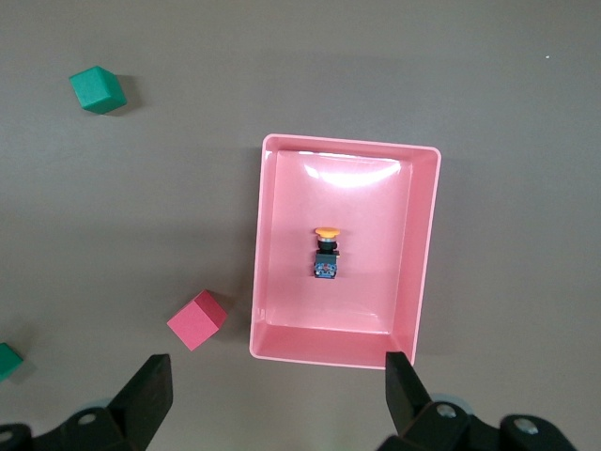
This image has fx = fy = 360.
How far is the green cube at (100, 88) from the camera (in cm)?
53.6
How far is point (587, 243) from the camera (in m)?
0.59
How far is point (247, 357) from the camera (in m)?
0.63
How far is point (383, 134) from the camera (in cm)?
57.6
